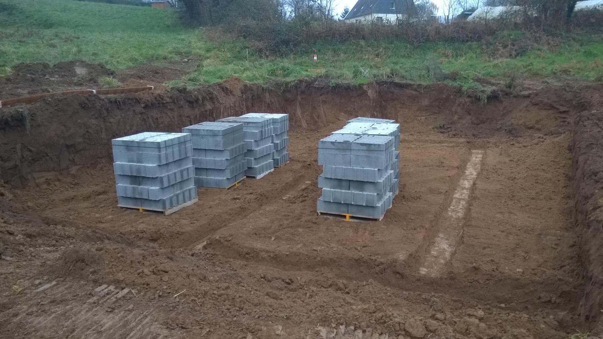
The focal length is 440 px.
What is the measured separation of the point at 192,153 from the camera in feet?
35.6

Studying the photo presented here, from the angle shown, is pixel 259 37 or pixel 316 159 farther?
pixel 259 37

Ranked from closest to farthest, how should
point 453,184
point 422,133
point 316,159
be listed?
point 453,184 < point 316,159 < point 422,133

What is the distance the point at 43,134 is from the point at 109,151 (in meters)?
1.82

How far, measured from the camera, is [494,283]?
6211mm

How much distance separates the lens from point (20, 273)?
5.88 metres

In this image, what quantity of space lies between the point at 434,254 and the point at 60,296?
17.9 ft

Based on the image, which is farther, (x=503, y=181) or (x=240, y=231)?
(x=503, y=181)

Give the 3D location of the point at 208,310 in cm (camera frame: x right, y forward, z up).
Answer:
(-108, 520, -165)

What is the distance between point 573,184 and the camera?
9.85 m

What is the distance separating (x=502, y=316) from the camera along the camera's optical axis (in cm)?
530

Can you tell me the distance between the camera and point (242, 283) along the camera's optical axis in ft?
20.0

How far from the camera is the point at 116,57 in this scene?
19.1m

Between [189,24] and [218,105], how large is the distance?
1995 centimetres

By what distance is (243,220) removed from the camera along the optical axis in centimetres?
866

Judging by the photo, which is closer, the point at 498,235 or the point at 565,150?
the point at 498,235

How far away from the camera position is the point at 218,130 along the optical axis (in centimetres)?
1032

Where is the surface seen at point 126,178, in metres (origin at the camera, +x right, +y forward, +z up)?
(-3.66, 9.25, -0.18)

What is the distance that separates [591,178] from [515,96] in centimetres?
944

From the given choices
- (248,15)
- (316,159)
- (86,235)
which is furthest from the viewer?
(248,15)

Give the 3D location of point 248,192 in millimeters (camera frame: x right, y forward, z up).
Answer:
(-1262, 10520, -542)

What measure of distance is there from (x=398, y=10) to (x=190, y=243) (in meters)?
23.5

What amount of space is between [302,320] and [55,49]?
19.2 meters
